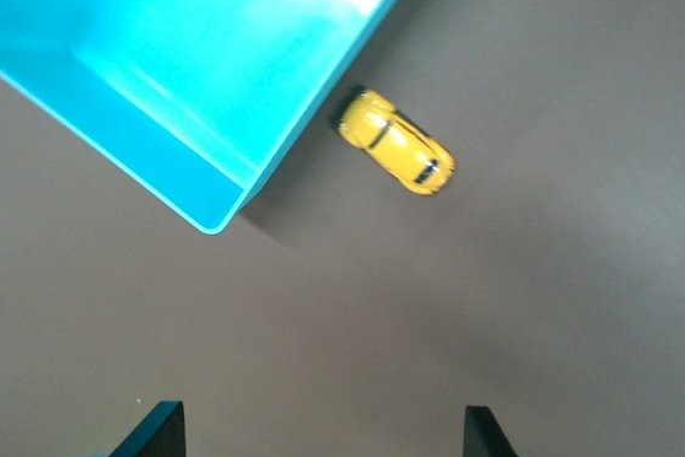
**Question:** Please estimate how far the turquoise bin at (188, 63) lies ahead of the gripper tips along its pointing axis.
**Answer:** ~0.292 metres

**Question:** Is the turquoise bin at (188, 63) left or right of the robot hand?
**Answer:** Left

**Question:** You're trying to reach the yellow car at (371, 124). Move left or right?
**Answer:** Right

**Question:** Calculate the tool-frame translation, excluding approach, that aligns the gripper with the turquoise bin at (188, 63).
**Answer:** Left 0.144 metres / up 0.212 metres

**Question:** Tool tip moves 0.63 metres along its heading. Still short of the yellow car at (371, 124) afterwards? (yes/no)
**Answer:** No

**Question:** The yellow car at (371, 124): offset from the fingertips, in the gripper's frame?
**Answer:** Right 0.024 metres / up 0.149 metres / forward 0.253 metres

